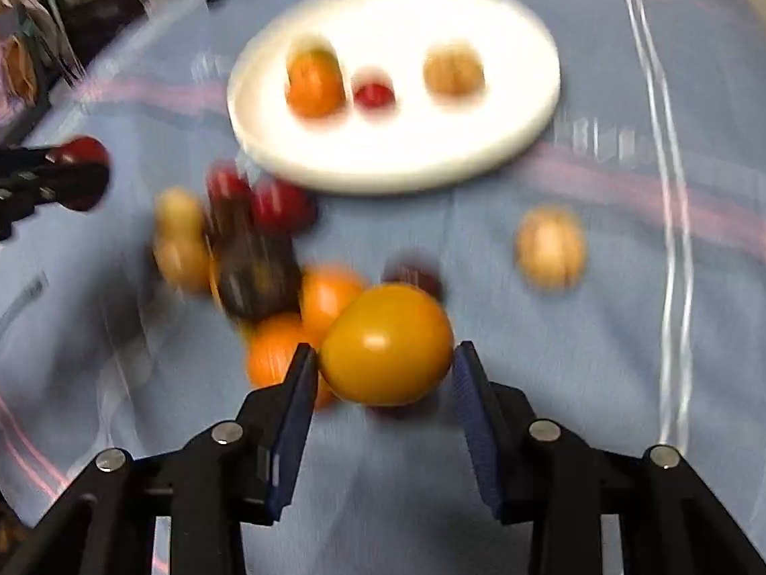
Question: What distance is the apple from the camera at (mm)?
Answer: About 173 millimeters from the camera.

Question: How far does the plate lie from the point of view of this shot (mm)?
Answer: It's about 237 millimeters away.

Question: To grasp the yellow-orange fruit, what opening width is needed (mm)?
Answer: Roughly 36 millimeters.

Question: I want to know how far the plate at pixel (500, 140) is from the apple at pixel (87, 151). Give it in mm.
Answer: My estimate is 237 millimeters.

